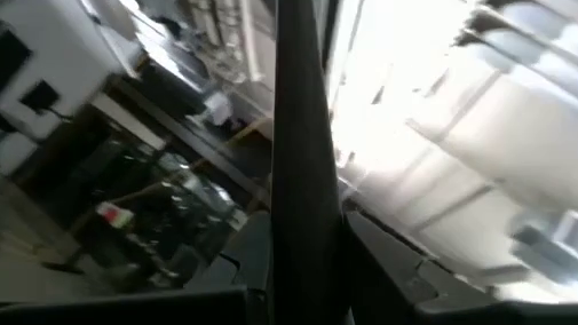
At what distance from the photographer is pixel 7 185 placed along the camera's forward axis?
14.894 feet

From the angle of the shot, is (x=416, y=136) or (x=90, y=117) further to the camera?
(x=90, y=117)

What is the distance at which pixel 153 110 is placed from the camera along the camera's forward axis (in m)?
5.227

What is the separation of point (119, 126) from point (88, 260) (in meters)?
1.802

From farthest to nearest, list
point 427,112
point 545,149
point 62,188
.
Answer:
point 62,188 > point 427,112 > point 545,149

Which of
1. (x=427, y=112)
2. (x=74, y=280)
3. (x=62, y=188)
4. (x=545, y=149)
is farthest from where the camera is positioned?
(x=62, y=188)

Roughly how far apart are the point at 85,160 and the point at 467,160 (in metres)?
4.577

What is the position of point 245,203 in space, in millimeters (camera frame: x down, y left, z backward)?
(572, 610, -5188)

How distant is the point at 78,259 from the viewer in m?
4.555

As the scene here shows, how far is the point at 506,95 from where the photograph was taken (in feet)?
8.191

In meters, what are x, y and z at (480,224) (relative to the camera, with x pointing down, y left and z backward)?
(0.646, -1.971, -3.813)

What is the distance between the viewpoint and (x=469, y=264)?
4.523 m

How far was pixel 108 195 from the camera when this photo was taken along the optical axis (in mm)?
4840

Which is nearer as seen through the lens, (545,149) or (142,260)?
(545,149)

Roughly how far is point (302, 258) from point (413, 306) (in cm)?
3.6

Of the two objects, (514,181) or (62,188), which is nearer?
(514,181)

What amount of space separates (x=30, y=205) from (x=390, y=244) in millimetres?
5598

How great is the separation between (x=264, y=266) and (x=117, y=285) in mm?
5261

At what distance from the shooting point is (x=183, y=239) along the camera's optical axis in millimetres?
4803

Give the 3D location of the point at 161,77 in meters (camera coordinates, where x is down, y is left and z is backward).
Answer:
(-1.224, 1.830, -5.331)

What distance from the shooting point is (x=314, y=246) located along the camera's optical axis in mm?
92

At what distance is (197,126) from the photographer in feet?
17.558

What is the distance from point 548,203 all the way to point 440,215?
4.243 ft
